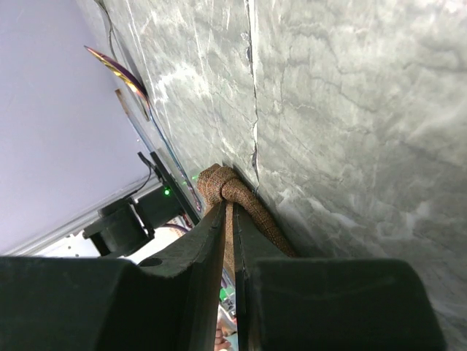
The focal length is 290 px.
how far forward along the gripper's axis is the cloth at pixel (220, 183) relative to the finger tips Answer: 7 mm
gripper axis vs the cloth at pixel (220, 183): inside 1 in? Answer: Yes
